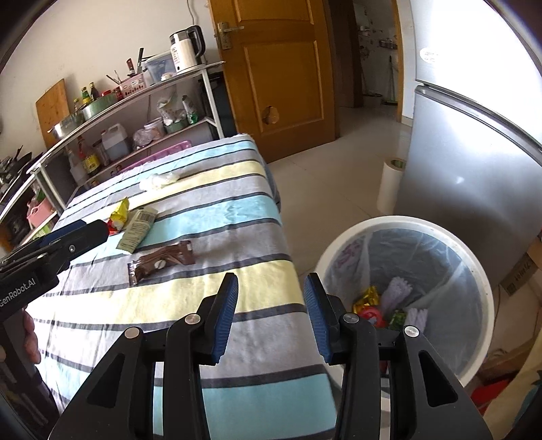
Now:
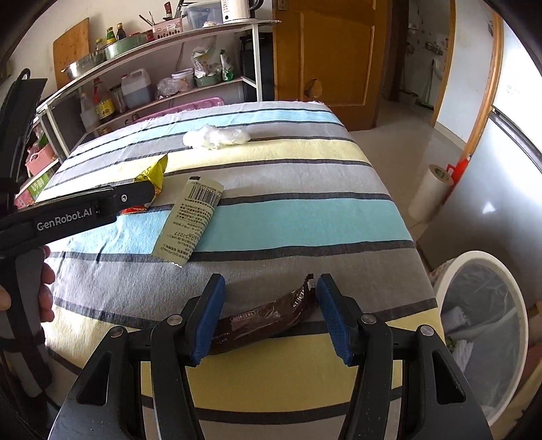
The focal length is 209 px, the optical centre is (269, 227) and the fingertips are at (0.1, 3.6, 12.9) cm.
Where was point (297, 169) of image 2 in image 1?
[202, 191]
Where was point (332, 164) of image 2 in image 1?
[227, 182]
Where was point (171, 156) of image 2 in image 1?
[134, 198]
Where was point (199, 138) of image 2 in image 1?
[149, 184]
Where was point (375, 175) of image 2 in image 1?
[260, 181]
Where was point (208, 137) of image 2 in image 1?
[153, 182]
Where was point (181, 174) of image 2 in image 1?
[138, 209]
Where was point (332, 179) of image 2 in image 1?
[221, 192]
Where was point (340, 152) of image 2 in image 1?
[236, 172]
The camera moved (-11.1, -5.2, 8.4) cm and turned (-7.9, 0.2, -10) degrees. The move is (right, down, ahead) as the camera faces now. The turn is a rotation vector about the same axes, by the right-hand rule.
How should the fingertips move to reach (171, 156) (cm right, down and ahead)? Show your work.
Same point in image 1: (134, 198)
Lens distortion: too large to triangulate
Estimated depth ≈ 22.4 cm
Right of the camera ≈ -12.0 cm
Down from the camera ≈ -8.7 cm
From the fingertips = (right, down, depth) − fingertips = (-12.0, -8.7, 22.4) − (0.1, 3.6, 12.9) = (-12.1, -12.3, 9.5) cm
If I closed now, would that point be between the fingertips? no
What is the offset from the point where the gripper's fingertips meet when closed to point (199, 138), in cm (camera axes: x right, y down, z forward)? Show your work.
Same point in image 1: (149, 184)
Lens distortion: too large to triangulate
Estimated depth ≈ 21.0 cm
Right of the camera ≈ -7.9 cm
Down from the camera ≈ -10.0 cm
From the fingertips = (right, down, depth) − fingertips = (-7.9, -10.0, 21.0) − (0.1, 3.6, 12.9) = (-8.0, -13.6, 8.1) cm
If I closed now, would that point be between the fingertips? no
